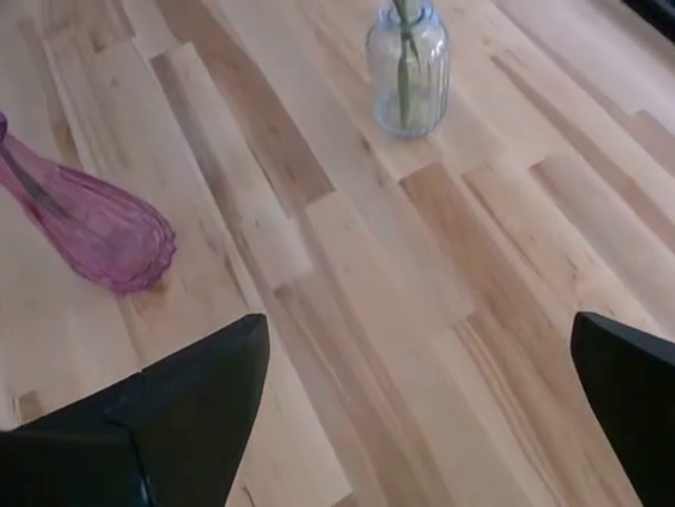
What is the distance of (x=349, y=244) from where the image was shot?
34.4 centimetres

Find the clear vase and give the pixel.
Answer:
[408,51]

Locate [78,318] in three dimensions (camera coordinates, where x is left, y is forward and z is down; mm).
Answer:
(191, 358, 49)

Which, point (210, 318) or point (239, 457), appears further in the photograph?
point (210, 318)

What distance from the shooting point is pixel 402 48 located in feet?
1.017

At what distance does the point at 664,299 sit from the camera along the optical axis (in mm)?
286

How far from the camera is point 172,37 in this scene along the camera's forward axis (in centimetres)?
47.5

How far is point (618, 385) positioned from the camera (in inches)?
3.30

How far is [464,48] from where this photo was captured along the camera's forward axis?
0.406 m

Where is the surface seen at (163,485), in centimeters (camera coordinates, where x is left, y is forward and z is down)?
(2.5, 6.8, 3.3)

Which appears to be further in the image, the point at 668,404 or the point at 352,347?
the point at 352,347

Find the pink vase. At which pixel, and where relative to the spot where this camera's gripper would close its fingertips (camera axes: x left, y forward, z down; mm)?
[80, 218], offset (181, 194, -40)

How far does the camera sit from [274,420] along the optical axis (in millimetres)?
302

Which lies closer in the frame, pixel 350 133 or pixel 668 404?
pixel 668 404

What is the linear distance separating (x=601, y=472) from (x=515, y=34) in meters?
0.363

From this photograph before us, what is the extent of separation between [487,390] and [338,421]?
0.321 feet

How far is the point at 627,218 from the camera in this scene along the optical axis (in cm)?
31.4

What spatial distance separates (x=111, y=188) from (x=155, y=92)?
0.164 meters

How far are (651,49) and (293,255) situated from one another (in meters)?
0.356
